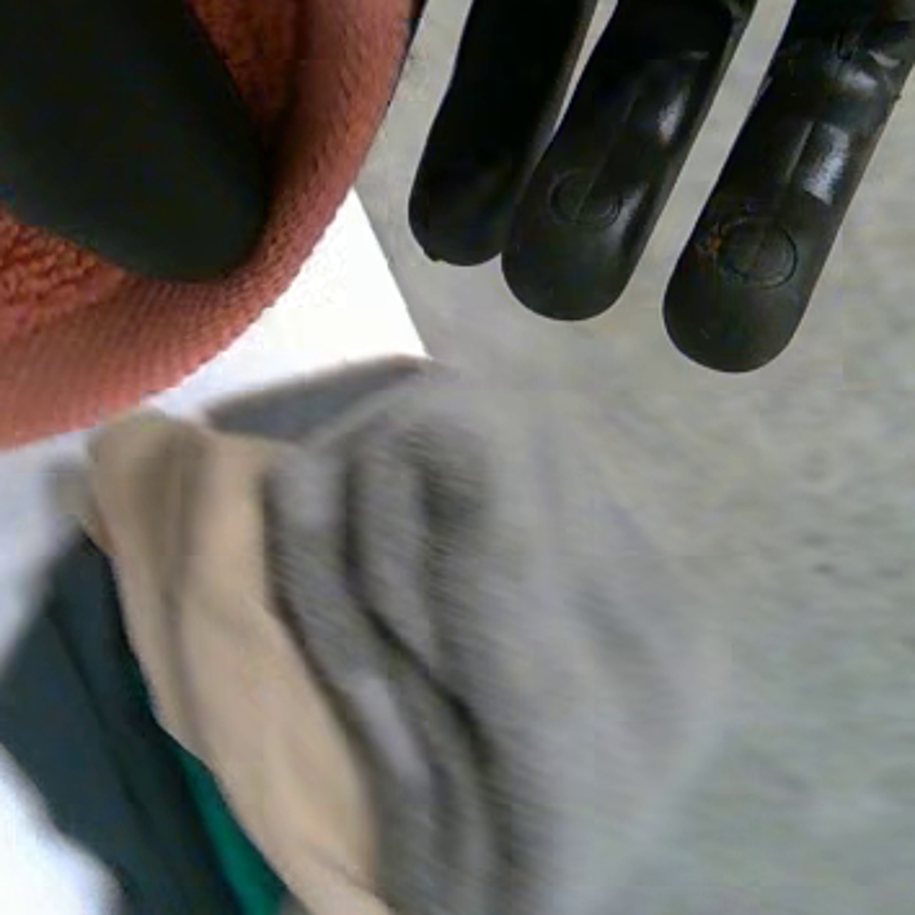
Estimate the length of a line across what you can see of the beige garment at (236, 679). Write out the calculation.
Actual size: about 16.0 cm
Edge pixels: (165, 420), (297, 899)
Size in pixels = sqrt((297 - 165)^2 + (899 - 420)^2) = 497 px
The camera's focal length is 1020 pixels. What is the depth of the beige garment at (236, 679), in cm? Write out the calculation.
Depth = focal length * actual size / size in pixels = 1020 * 16.0 / 497 = 32.8 cm
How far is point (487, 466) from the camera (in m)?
0.28
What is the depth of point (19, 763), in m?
0.35
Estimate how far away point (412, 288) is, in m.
0.75
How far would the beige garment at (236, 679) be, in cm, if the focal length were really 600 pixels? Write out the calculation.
Depth = focal length * actual size / size in pixels = 600 * 16.0 / 497 = 19.3 cm
